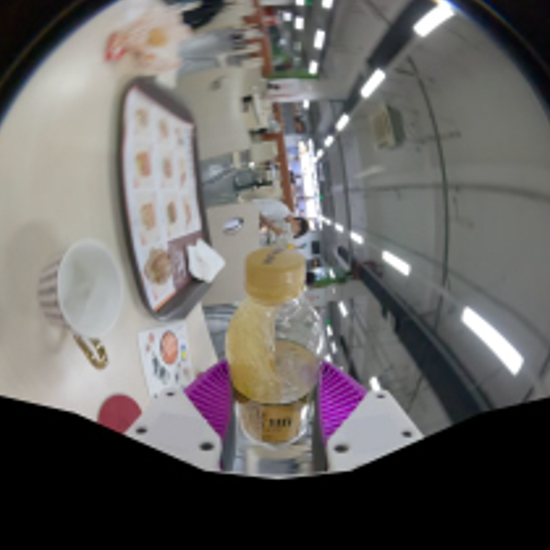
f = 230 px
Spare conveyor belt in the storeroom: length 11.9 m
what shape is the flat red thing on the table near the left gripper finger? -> round, like a disc
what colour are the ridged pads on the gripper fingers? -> purple
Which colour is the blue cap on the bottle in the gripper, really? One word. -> Yellow
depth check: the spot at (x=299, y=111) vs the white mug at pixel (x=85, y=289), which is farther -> The spot at (x=299, y=111)
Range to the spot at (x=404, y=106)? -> 9.4ft
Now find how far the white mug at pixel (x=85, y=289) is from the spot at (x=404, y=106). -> 16.3ft
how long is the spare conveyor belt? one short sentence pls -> The spare conveyor belt is 11.9 m long.
